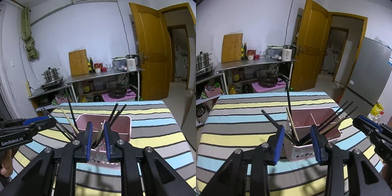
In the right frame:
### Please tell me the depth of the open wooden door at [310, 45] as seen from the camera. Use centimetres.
about 150.8 cm

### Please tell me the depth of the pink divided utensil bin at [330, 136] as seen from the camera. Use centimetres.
about 25.5 cm

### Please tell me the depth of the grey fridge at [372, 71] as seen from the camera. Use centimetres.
about 77.7 cm

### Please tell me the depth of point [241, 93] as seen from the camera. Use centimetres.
about 140.1 cm

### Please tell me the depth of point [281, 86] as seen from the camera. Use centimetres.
about 145.4 cm

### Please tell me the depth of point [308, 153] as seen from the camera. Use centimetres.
about 22.8 cm

